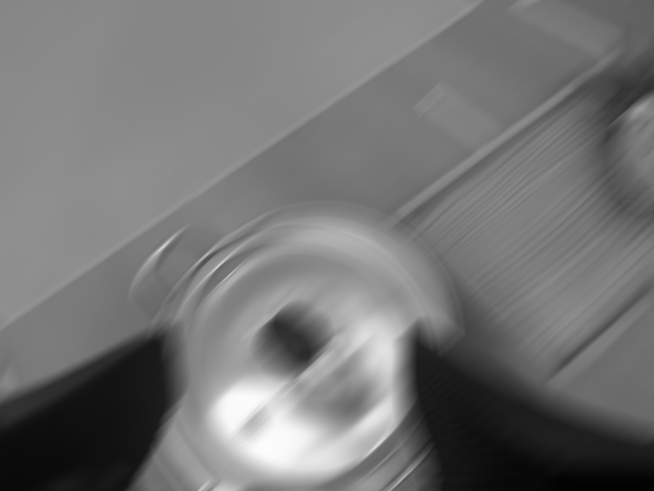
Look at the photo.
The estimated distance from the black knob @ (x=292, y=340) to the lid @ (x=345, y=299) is 4.6 centimeters.
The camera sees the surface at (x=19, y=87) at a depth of 24.3 centimeters.
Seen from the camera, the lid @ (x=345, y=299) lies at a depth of 23.3 centimeters.
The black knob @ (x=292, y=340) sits 20.0 centimeters from the camera.
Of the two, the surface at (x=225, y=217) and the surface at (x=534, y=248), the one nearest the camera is the surface at (x=534, y=248).
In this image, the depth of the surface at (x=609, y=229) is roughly 29.0 centimeters.
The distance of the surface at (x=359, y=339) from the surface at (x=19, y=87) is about 25.0 centimeters.
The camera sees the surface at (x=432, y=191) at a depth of 31.2 centimeters.
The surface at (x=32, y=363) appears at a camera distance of 33.1 centimeters.
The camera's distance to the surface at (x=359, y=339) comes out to 22.0 centimeters.
